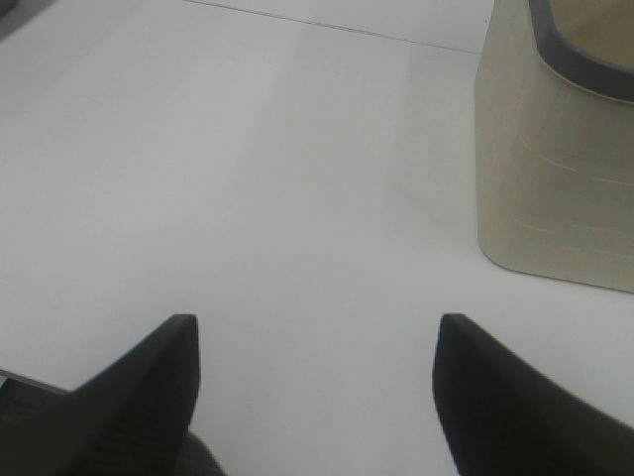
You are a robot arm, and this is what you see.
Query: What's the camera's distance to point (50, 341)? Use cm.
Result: 37.5 cm
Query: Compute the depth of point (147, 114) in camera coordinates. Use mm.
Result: 553 mm
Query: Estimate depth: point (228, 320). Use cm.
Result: 39.3 cm
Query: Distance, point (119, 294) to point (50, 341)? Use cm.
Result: 5.8 cm
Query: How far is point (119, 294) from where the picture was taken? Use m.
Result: 0.404 m
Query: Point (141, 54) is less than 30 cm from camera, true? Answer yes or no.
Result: no
